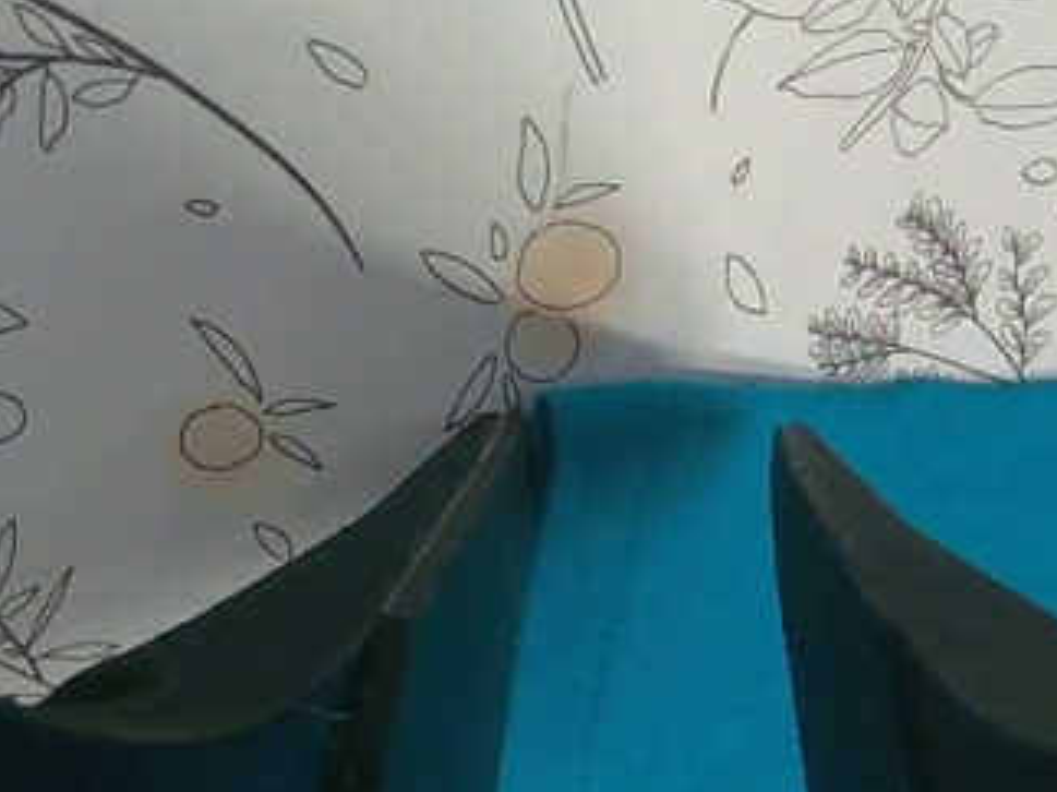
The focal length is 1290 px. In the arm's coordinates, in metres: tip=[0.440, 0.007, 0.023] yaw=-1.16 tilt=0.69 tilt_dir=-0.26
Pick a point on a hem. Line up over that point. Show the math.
Hem: at (548, 738)
Going straight down, the gripper lands at: (608, 416)
Gap right in the image: about -0.009 m
Gap up in the image: about -0.045 m
Image right, in the arm's axes = (cos(yaw), sin(yaw)) = (cos(-1.16), sin(-1.16)) = (0.399, -0.917)
Image up, in the arm's axes = (-sin(yaw), cos(yaw)) = (0.917, 0.399)
Move = gap right * image right + gap up * image up = -0.009 * (0.399, -0.917) + (-0.045) * (0.917, 0.399) = (-0.045, -0.010) m
New position = tip + move = (0.440, 0.007) + (-0.045, -0.010) = (0.395, -0.003) m
Length of the move = sqrt((-0.045)^2 + (-0.010)^2) = 0.046 m
Lined up before moving (within 0.02 m)? 0.046 >= 0.02, so no
